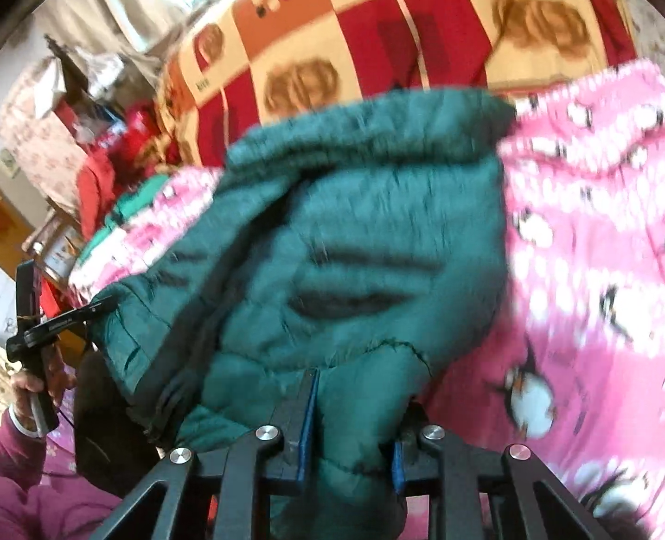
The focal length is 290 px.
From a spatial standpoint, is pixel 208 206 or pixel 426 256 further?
pixel 208 206

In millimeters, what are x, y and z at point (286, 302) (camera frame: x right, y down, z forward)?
(-36, 25, 220)

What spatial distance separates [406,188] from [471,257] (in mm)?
117

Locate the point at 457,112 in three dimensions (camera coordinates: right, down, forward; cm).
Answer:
(14.0, -18.7, 27.3)

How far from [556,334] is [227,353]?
252 mm

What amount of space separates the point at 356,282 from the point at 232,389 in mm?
127

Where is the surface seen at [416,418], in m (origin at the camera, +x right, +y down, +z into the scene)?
(0.027, 0.047, 0.080)

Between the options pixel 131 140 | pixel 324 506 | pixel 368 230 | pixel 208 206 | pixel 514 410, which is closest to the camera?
pixel 324 506

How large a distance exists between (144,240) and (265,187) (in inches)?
17.75

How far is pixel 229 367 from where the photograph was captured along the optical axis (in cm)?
21.1

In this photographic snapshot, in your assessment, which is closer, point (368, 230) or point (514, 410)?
point (514, 410)

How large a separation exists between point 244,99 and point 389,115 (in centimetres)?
47.1

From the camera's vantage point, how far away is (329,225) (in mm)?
258

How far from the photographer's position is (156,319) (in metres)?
0.26

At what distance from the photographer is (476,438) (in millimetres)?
129

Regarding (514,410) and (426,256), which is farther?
(426,256)

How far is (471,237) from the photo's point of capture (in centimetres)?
18.2

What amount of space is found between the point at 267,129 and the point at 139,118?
2.362 feet

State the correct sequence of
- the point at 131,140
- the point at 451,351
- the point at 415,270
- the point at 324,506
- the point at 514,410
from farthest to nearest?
the point at 131,140 > the point at 415,270 > the point at 514,410 > the point at 451,351 > the point at 324,506

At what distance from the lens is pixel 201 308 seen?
0.849ft

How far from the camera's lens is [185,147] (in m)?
0.78

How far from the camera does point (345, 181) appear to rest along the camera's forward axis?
1.021ft

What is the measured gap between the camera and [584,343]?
128 mm
